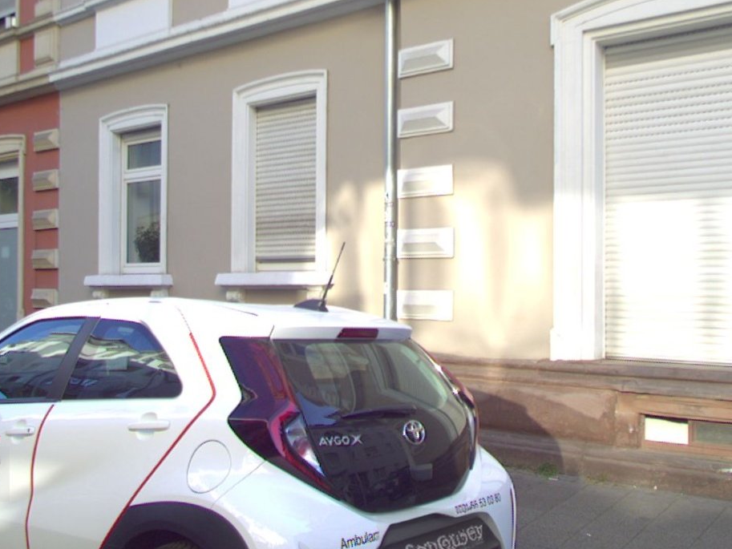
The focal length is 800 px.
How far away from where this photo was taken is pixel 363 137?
772cm

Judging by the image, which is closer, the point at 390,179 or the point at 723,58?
the point at 723,58

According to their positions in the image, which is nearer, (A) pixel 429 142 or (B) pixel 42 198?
(A) pixel 429 142

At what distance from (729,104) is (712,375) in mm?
1893

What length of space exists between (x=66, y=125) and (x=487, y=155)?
6.41 m

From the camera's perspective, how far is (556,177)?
641 cm

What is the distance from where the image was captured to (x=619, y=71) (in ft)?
21.2

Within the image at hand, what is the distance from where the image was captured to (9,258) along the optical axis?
11819 millimetres

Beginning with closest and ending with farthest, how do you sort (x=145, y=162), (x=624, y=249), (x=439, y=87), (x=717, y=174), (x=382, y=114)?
(x=717, y=174) → (x=624, y=249) → (x=439, y=87) → (x=382, y=114) → (x=145, y=162)

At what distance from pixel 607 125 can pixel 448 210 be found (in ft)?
4.69

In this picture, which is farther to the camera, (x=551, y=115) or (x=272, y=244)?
(x=272, y=244)

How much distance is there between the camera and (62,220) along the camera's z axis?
10.5 m

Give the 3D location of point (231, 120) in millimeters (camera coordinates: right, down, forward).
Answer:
(-1494, -1657, 8759)

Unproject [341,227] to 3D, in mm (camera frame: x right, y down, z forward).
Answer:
(-245, -449, 7821)

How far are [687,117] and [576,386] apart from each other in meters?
2.11

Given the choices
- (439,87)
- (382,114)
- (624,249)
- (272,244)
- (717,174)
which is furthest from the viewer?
(272,244)

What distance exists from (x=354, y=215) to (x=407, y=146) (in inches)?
35.6

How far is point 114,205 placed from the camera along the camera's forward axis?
32.9ft

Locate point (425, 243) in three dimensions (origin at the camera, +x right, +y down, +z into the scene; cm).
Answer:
(50, -27, 700)

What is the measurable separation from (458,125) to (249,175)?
107 inches

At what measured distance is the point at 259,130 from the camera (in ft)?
28.7

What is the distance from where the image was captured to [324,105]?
7.98 m

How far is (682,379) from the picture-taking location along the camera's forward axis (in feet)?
19.2
